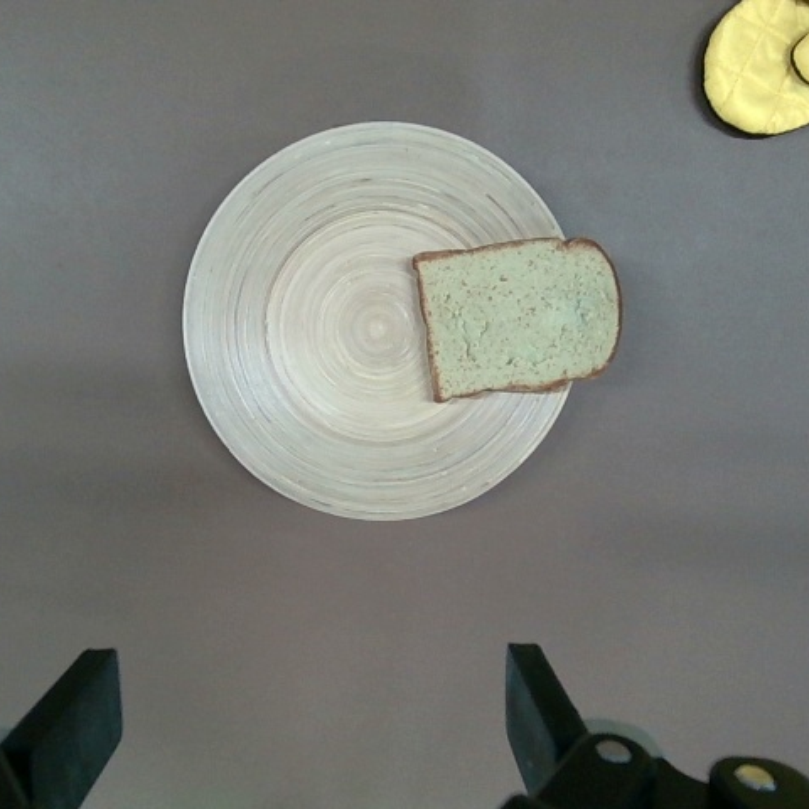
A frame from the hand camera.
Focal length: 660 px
If you had to point to where the crust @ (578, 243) is, would you point left or right of centre?
Answer: right
In a list sorted by decreasing x-coordinate, would an object exactly at the image centre come after or before the crust?
Answer: after
